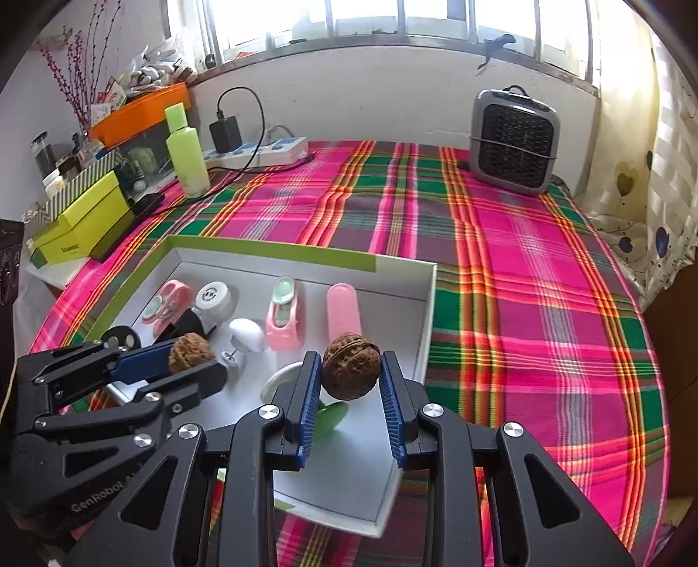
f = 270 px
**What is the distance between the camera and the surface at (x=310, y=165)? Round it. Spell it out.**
Thirty-seven centimetres.

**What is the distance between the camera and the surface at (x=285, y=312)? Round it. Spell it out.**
Sixteen centimetres.

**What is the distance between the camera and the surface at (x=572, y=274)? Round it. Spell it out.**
Nineteen centimetres.

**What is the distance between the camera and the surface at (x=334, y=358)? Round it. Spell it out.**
Eleven centimetres.

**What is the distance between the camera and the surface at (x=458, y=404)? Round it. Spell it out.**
Thirteen centimetres.

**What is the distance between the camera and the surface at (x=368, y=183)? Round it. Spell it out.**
Thirty-one centimetres.

